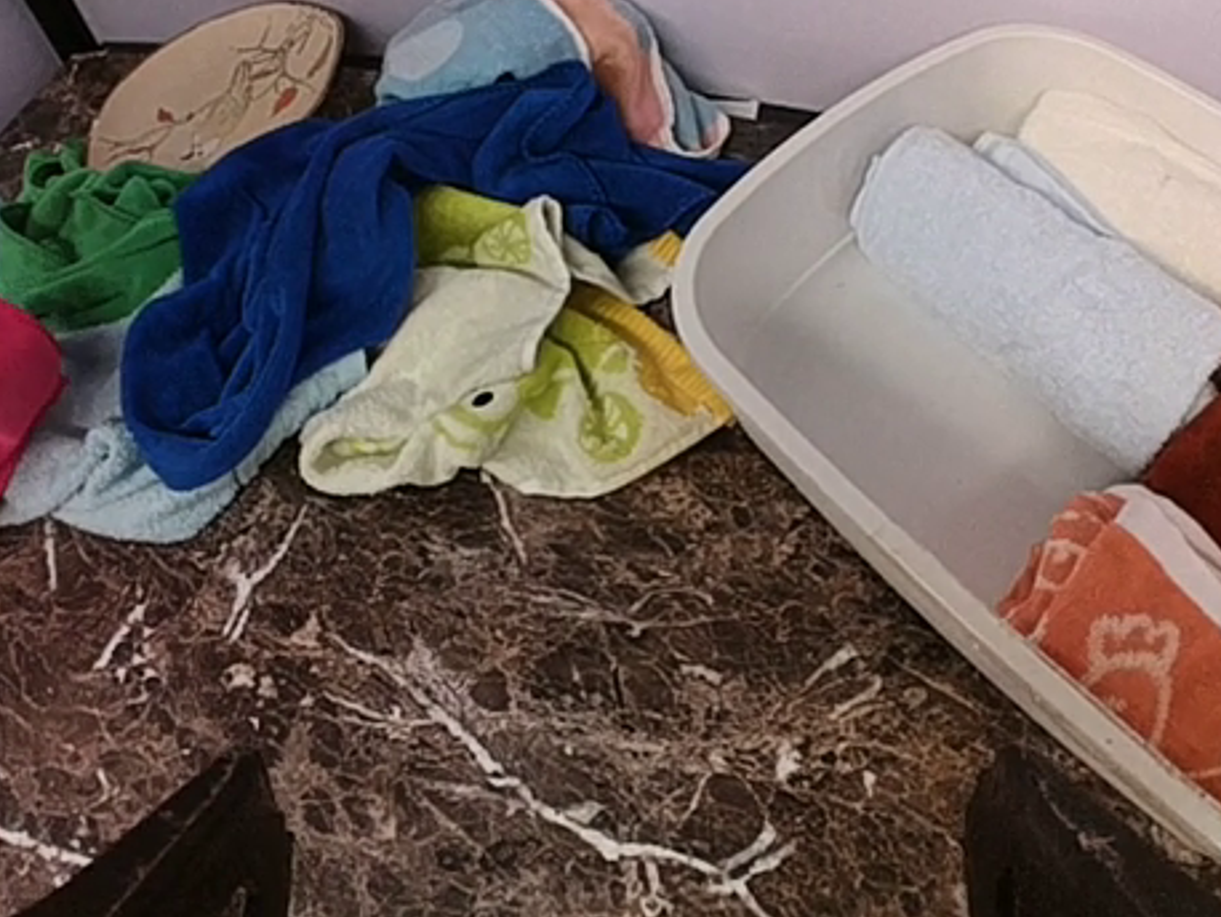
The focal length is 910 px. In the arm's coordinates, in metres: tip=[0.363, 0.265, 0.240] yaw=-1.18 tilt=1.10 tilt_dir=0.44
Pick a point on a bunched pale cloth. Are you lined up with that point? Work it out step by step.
Bunched pale cloth: pixel (542, 35)
Going straight down, the gripper lands at: (703, 896)
Error right in the picture ≈ -0.057 m
Error up in the picture ≈ 0.369 m
Picture right, in the arm's axes = (cos(yaw), sin(yaw)) = (cos(-1.18), sin(-1.18)) = (0.381, -0.925)
Picture up, in the arm's axes = (-sin(yaw), cos(yaw)) = (0.925, 0.381)
Move = error right × picture right + error up × picture up = -0.057 × (0.381, -0.925) + 0.369 × (0.925, 0.381) = (0.320, 0.193) m
Target = tip + move = (0.363, 0.265) + (0.320, 0.193) = (0.683, 0.458) m
Distance to move = √(0.320² + 0.193²) = 0.374 m
Lined up (within 0.02 m)? 0.374 ≥ 0.02, so no
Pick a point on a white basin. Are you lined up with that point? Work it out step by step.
White basin: pixel (715, 275)
Going straight down, the gripper lands at: (703, 896)
Error right in the picture ≈ 0.017 m
Error up in the picture ≈ 0.217 m
Picture right, in the arm's axes = (cos(yaw), sin(yaw)) = (cos(-1.18), sin(-1.18)) = (0.381, -0.925)
Picture up, in the arm's axes = (-sin(yaw), cos(yaw)) = (0.925, 0.381)
Move = error right × picture right + error up × picture up = 0.017 × (0.381, -0.925) + 0.217 × (0.925, 0.381) = (0.207, 0.067) m
Target = tip + move = (0.363, 0.265) + (0.207, 0.067) = (0.570, 0.332) m
Distance to move = √(0.207² + 0.067²) = 0.218 m
Lined up (within 0.02 m)? 0.218 ≥ 0.02, so no
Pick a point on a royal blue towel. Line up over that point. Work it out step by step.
Royal blue towel: pixel (315, 262)
Going straight down, the gripper lands at: (703, 896)
Error right in the picture ≈ -0.155 m
Error up in the picture ≈ 0.248 m
Picture right, in the arm's axes = (cos(yaw), sin(yaw)) = (cos(-1.18), sin(-1.18)) = (0.381, -0.925)
Picture up, in the arm's axes = (-sin(yaw), cos(yaw)) = (0.925, 0.381)
Move = error right × picture right + error up × picture up = -0.155 × (0.381, -0.925) + 0.248 × (0.925, 0.381) = (0.170, 0.238) m
Target = tip + move = (0.363, 0.265) + (0.170, 0.238) = (0.533, 0.503) m
Distance to move = √(0.170² + 0.238²) = 0.292 m
Lined up before moving (within 0.02 m)? 0.292 ≥ 0.02, so no
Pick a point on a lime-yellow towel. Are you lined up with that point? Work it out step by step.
Lime-yellow towel: pixel (502, 369)
Going straight down, the gripper lands at: (703, 896)
Error right in the picture ≈ -0.072 m
Error up in the picture ≈ 0.201 m
Picture right, in the arm's axes = (cos(yaw), sin(yaw)) = (cos(-1.18), sin(-1.18)) = (0.381, -0.925)
Picture up, in the arm's axes = (-sin(yaw), cos(yaw)) = (0.925, 0.381)
Move = error right × picture right + error up × picture up = -0.072 × (0.381, -0.925) + 0.201 × (0.925, 0.381) = (0.158, 0.143) m
Target = tip + move = (0.363, 0.265) + (0.158, 0.143) = (0.521, 0.408) m
Distance to move = √(0.158² + 0.143²) = 0.213 m
Lined up (within 0.02 m)? 0.213 ≥ 0.02, so no
